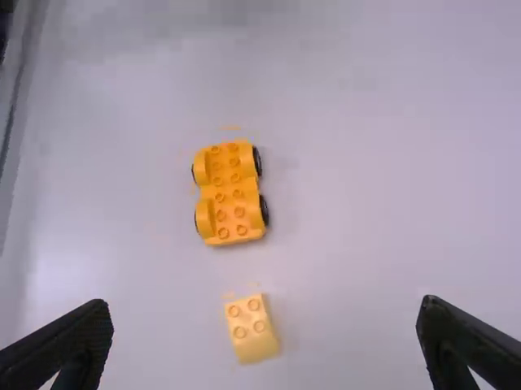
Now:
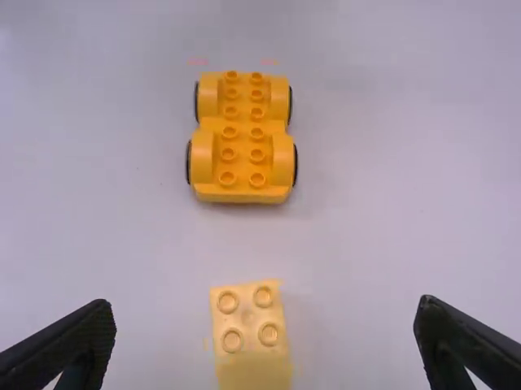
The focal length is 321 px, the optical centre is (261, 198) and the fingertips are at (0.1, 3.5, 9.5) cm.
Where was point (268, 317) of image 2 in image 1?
[258, 316]
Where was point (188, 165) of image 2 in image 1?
[197, 226]
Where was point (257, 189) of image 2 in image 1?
[243, 235]
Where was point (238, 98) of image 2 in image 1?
[221, 168]
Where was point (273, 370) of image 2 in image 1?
[265, 344]
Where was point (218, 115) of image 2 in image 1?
[210, 184]
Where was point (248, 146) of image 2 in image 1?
[232, 205]
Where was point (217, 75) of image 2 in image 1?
[205, 152]
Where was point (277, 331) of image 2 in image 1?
[263, 323]
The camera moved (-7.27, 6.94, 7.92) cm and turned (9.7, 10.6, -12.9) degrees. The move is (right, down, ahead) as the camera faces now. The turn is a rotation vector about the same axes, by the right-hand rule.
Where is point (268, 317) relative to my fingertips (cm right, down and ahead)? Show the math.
Same point in image 1: (258, 316)
Lens distortion: small
Without the rotation = (258, 316) rotated by (-9.7, -10.6, 12.9) degrees = (159, 375)
Parallax in x = 159 - 268 = -109 px
Pixels from centre = 159 - 261 = -102 px
Depth = (focal length * move right - pixels from centre * move ahead) / parallax = (321 * (-7.27) - (-102) * 7.92) / (-109) = (-2333.67 - (-807.84)) / (-109) = -1525.83 / (-109) = 14.0 cm
Right of the camera = (x - centre x) * depth / focal length = (268 - 261) * 14.0 / 321 = 0.3 cm
Down from the camera = (y - centre y) * depth / focal length = (317 - 198) * 14.0 / 321 = 5.2 cm
Offset = (right, down, depth) - fingertips = (0.3, 5.2, 14.0) - (0.1, 3.5, 9.5) = (0.2, 1.7, 4.5) cm
If I closed now, would that point be between the fingertips? no
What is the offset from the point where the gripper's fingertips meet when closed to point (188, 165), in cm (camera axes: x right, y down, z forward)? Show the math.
Same point in image 1: (197, 226)
Lens distortion: small
Without the rotation = (197, 226) rotated by (-9.7, -10.6, 12.9) degrees = (118, 262)
Parallax in y = 262 - 165 = 97 px
Pixels from centre = 262 - 198 = 64 px
Depth = (focal length * move down - pixels from centre * move ahead) / parallax = (321 * 6.94 - 64 * 7.92) / 97 = (2227.74 - 506.88) / 97 = 1720.86 / 97 = 17.7 cm
Right of the camera = (x - centre x) * depth / focal length = (188 - 261) * 17.7 / 321 = -4.0 cm
Down from the camera = (y - centre y) * depth / focal length = (165 - 198) * 17.7 / 321 = -1.8 cm
Offset = (right, down, depth) - fingertips = (-4.0, -1.8, 17.7) - (0.1, 3.5, 9.5) = (-4.1, -5.3, 8.2) cm
If I closed now, would that point be between the fingertips? no
